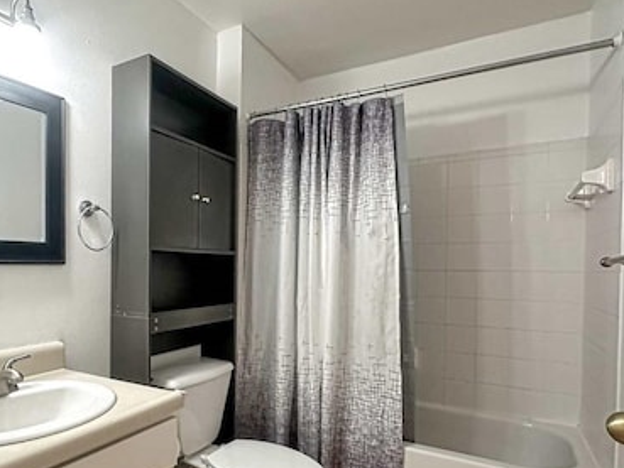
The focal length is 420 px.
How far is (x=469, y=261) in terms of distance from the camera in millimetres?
2620

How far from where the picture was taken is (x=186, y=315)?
5.55 feet

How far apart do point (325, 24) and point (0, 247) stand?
188cm

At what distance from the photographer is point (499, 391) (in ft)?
8.17

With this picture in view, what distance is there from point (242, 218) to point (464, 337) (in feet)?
4.74

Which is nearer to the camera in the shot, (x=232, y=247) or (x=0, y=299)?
(x=0, y=299)

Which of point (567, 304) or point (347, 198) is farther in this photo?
point (567, 304)

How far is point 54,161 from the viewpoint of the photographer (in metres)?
1.31

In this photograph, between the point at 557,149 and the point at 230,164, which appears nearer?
the point at 230,164

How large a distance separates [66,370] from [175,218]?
728 mm

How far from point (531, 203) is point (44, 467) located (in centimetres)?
253

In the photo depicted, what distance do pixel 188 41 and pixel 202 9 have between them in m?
0.16

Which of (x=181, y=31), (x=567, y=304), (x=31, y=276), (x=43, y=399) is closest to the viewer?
(x=43, y=399)

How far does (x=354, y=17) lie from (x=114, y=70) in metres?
1.24

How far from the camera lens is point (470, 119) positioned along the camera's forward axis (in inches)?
105

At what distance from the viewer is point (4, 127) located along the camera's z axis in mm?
1160

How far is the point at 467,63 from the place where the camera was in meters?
2.61

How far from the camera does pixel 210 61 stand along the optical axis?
86.9 inches

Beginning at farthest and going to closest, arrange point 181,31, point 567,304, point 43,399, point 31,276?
point 567,304
point 181,31
point 31,276
point 43,399

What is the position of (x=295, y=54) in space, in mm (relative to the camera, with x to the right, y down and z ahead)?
(-145, -1016, 2579)

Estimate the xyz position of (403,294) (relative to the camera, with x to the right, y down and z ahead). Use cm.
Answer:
(37, 28, 197)

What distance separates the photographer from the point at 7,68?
1.19m

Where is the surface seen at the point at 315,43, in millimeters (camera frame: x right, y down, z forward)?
(-30, -1027, 2475)
